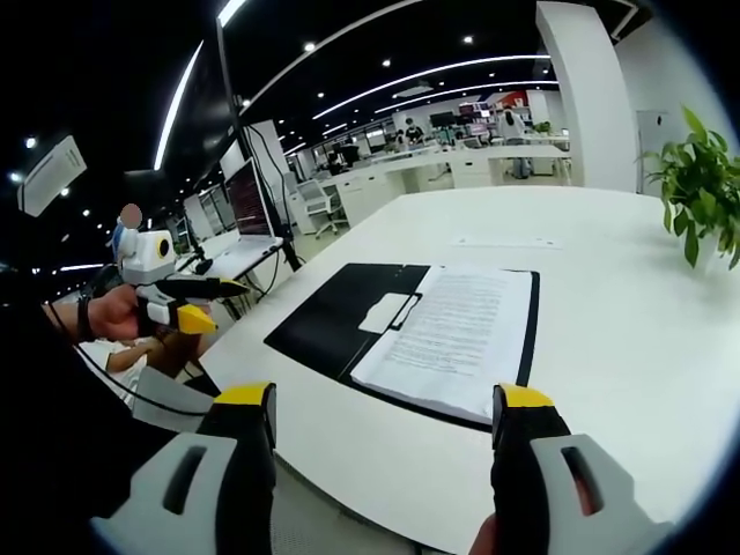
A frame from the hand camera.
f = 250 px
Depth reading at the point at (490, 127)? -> 377.5 centimetres
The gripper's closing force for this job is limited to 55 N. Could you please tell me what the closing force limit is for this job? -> It is 55 N.
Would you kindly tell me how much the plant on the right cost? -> I'm sorry, but the photo can't show what the plant cost, so I can't tell.
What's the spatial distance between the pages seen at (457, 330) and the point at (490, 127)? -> 511.4 centimetres
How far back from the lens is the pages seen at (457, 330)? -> 34.3 centimetres
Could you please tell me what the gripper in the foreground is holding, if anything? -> The gripper in the foreground does not appear to be holding anything, as its jaws are open and apart.
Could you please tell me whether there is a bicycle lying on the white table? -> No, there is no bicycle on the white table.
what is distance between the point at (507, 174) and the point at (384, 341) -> 478.8 centimetres
